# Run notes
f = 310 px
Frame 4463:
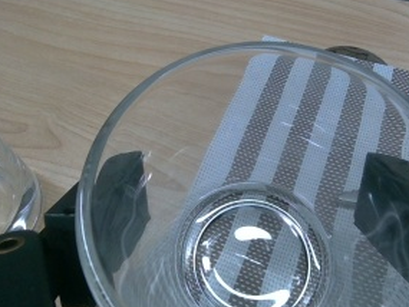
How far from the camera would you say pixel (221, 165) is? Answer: About 6.1 in
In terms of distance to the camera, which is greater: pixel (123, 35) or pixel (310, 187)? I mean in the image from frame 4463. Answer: Pixel (123, 35)
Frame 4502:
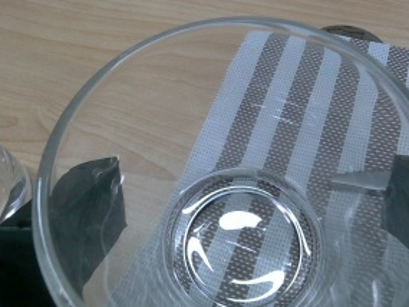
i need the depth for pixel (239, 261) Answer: About 5.0 in
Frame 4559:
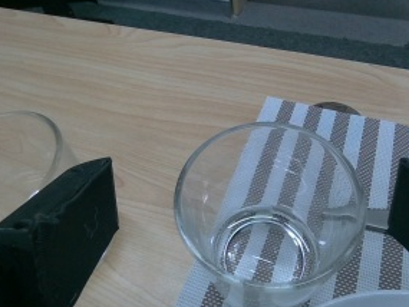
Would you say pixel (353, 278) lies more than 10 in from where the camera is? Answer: No
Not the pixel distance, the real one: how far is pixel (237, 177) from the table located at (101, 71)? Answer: About 8.7 in
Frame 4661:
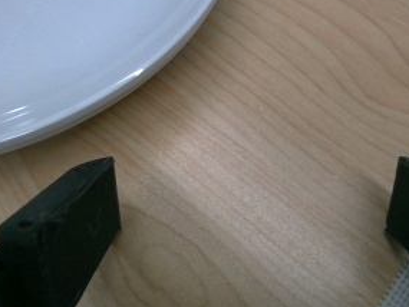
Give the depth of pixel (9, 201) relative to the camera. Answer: About 4.3 in
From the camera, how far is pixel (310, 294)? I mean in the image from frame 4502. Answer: About 4.7 in
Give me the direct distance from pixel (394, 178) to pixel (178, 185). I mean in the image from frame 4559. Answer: About 6.4 in
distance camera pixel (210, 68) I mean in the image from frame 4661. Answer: About 4.9 in
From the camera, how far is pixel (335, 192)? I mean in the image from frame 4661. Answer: About 3.9 in
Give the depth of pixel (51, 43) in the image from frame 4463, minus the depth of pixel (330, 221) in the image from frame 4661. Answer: 4.7 in
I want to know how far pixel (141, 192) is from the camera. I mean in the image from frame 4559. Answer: About 9.0 in
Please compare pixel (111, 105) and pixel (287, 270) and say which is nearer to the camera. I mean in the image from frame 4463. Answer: Pixel (287, 270)
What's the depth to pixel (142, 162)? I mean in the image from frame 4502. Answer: About 6.1 in
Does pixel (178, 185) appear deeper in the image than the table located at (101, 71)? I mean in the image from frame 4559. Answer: No
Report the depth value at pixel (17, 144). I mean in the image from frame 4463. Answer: About 6.9 in
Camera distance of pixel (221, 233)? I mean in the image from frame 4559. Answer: About 7.9 in
